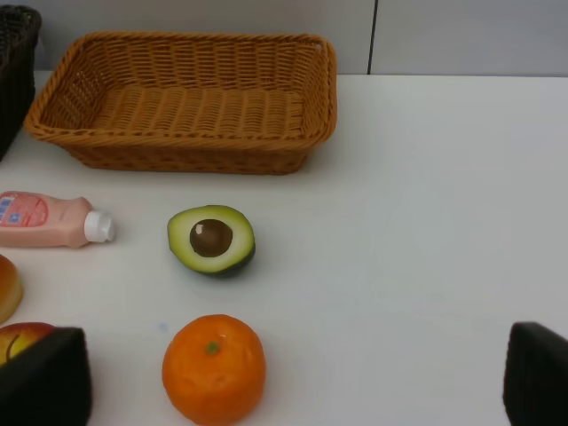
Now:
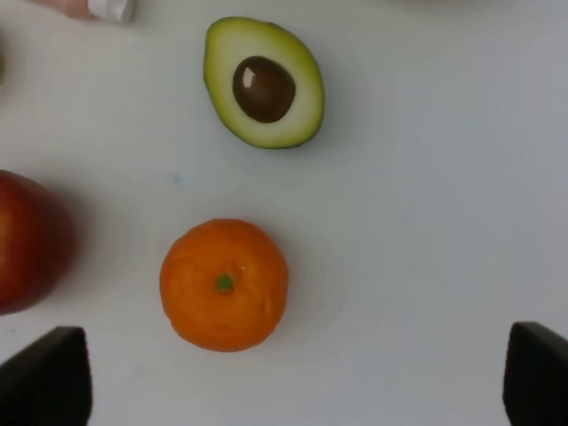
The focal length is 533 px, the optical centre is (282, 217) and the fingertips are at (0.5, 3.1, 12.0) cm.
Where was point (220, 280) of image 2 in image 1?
[208, 347]
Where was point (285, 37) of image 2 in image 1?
[218, 208]
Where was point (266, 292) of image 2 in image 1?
[245, 344]
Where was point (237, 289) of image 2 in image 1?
[222, 349]
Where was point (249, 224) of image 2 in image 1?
[221, 314]
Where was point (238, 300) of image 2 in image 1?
[225, 355]
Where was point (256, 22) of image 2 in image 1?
[198, 208]
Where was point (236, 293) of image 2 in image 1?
[222, 351]
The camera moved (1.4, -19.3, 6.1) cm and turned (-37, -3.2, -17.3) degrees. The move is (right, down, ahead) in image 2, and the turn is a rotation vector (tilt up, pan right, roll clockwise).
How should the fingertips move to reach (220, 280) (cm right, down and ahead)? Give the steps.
Match in image 1: (208, 347)
Lens distortion: small
Without the rotation = (208, 347) rotated by (37, 3.2, 17.3) degrees = (253, -33)
Parallax in y = -33 - 280 = -313 px
Pixels from centre = -33 - 217 = -250 px
Depth = (focal length * move down - pixels from centre * move ahead) / parallax = (533 * (-19.3) - (-250) * 6.1) / (-313) = (-10286.9 - (-1525)) / (-313) = -8761.9 / (-313) = 28.0 cm
Right of the camera = (x - centre x) * depth / focal length = (220 - 282) * 28.0 / 533 = -3.3 cm
Down from the camera = (y - centre y) * depth / focal length = (280 - 217) * 28.0 / 533 = 3.3 cm
From the fingertips = (right, down, depth) - fingertips = (-3.3, 3.3, 28.0) - (0.5, 3.1, 12.0) = (-3.8, 0.2, 16.0) cm
Between the fingers? no
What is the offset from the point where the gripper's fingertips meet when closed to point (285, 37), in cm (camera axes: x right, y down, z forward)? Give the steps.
Match in image 1: (218, 208)
Lens distortion: small
Without the rotation = (218, 208) rotated by (37, 3.2, 17.3) degrees = (305, -213)
Parallax in y = -213 - 37 = -250 px
Pixels from centre = -213 - 217 = -430 px
Depth = (focal length * move down - pixels from centre * move ahead) / parallax = (533 * (-19.3) - (-430) * 6.1) / (-250) = (-10286.9 - (-2623)) / (-250) = -7663.9 / (-250) = 30.7 cm
Right of the camera: about 0.1 cm
Down from the camera: about -10.2 cm
From the fingertips = (right, down, depth) - fingertips = (0.1, -10.2, 30.7) - (0.5, 3.1, 12.0) = (-0.4, -13.3, 18.7) cm
Between the fingers? no
